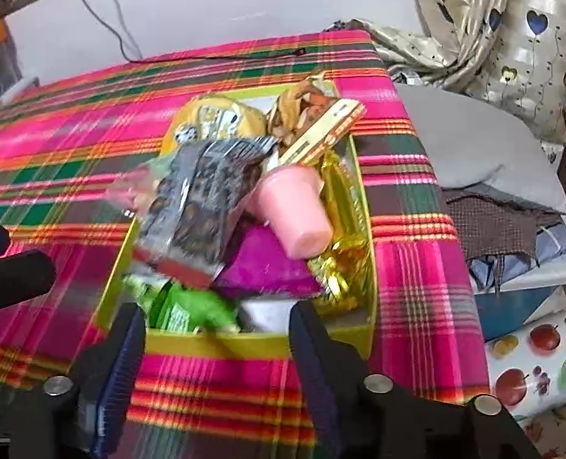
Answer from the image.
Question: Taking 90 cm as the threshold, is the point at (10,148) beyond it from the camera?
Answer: no

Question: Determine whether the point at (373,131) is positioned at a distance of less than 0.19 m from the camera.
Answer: no

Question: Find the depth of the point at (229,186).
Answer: The point at (229,186) sits about 0.188 m away.

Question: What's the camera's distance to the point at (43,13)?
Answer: Its depth is about 0.715 m.

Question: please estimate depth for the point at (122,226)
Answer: About 0.300 m.

